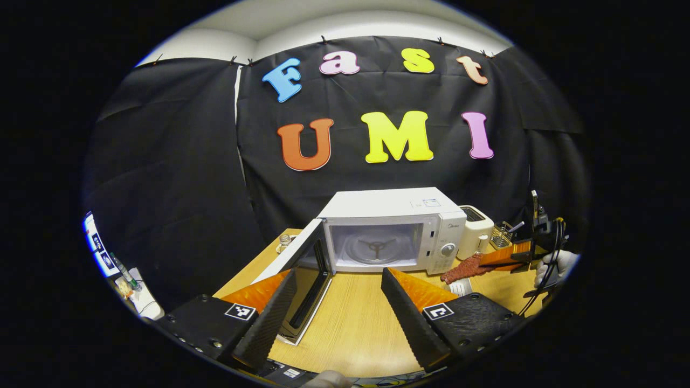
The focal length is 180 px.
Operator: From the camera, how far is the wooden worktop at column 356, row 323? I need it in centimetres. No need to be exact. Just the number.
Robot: 32
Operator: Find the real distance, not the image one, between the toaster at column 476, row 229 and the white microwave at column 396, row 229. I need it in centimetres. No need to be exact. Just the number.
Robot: 33
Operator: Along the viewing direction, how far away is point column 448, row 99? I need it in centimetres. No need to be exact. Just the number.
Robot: 65
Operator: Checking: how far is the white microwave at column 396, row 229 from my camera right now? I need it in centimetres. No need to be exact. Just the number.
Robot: 67
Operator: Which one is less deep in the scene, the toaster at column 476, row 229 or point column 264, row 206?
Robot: toaster at column 476, row 229
